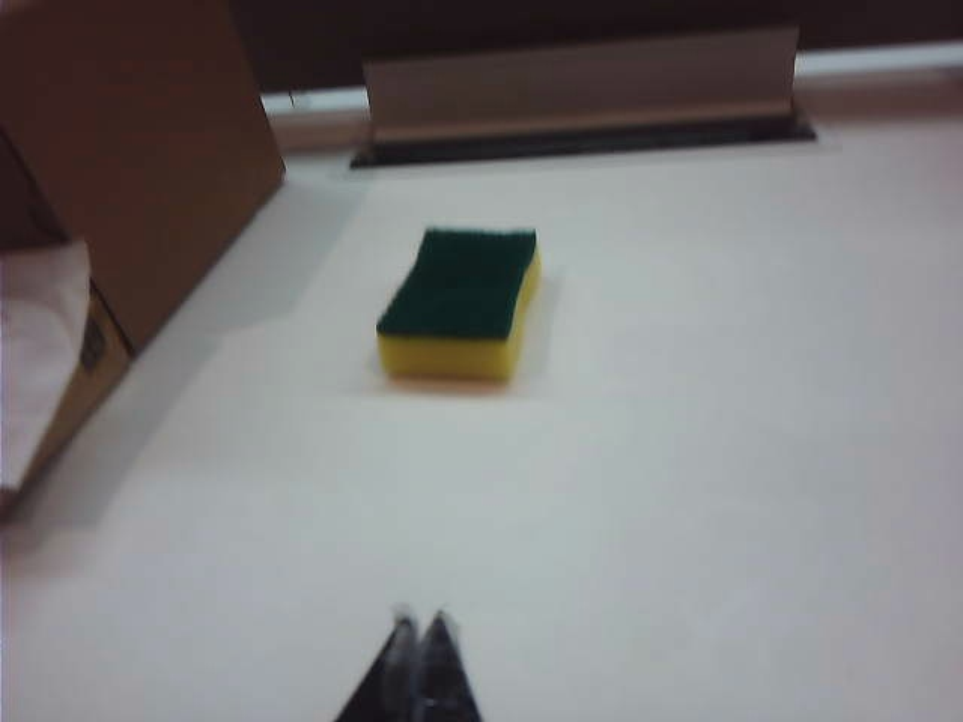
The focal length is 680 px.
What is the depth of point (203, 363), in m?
0.390
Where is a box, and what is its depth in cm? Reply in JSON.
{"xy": [136, 127], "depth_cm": 39.5}
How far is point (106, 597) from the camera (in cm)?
27.6
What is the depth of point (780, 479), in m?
0.286
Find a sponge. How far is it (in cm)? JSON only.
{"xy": [453, 322], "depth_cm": 34.5}
